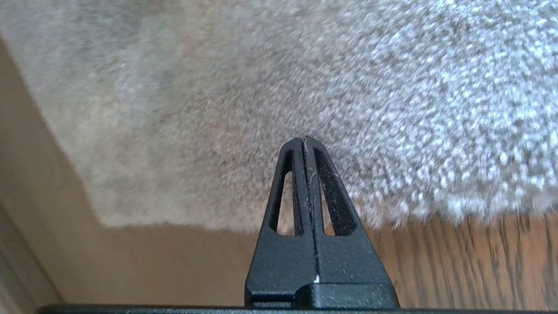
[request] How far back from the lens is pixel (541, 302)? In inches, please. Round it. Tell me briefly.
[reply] Measured from the camera, pixel (541, 302) is 4 inches away.
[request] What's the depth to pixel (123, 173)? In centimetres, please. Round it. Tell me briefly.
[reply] From the lens, pixel (123, 173) is about 21 centimetres away.
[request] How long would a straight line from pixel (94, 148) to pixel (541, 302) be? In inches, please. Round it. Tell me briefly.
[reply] The Euclidean distance from pixel (94, 148) to pixel (541, 302) measures 11 inches.
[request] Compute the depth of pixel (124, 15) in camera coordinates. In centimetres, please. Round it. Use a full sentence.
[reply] Seen from the camera, pixel (124, 15) lies at a depth of 14 centimetres.
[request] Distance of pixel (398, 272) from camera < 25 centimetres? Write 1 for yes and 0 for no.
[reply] 1
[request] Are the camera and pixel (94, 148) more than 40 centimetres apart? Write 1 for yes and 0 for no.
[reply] 0
